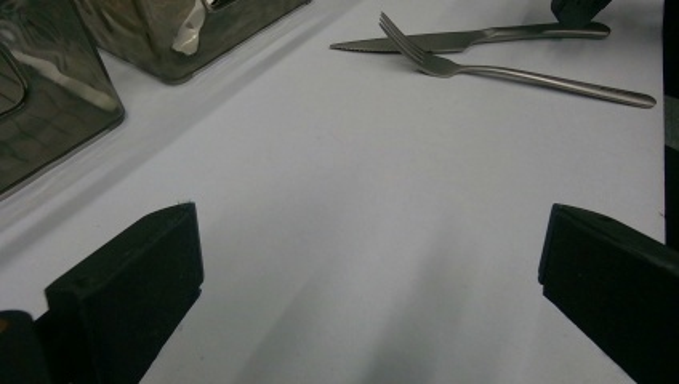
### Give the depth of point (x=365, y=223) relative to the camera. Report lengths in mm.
approx. 160 mm

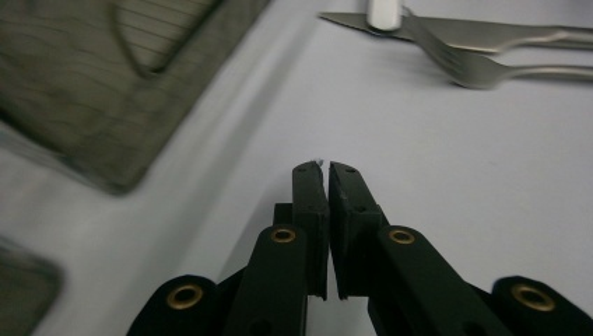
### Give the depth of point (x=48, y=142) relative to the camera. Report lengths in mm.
approx. 85 mm

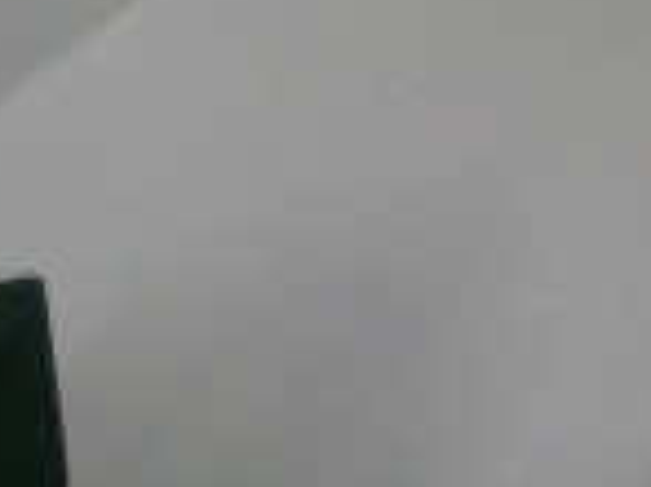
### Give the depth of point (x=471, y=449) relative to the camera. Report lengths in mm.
approx. 145 mm

